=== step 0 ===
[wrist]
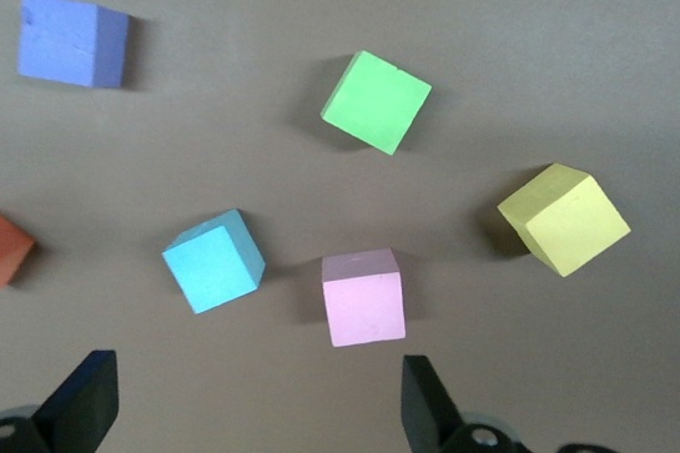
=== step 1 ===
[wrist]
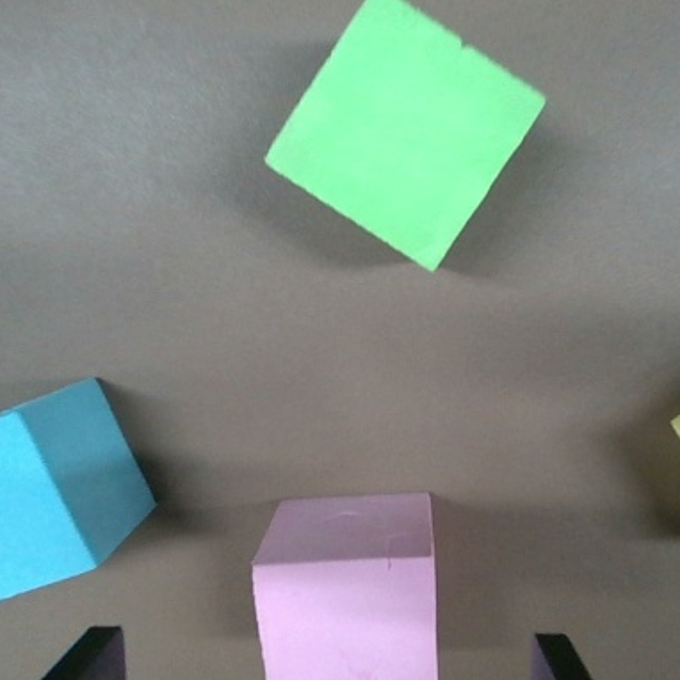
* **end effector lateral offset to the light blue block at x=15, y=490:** 4.4 inches left
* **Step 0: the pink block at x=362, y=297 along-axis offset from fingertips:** 9.1 inches
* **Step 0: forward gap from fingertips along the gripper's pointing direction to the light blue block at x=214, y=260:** 9.2 inches
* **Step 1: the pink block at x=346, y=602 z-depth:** 9.4 inches
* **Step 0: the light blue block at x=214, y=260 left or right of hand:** Left
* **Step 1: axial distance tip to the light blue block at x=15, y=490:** 2.9 inches
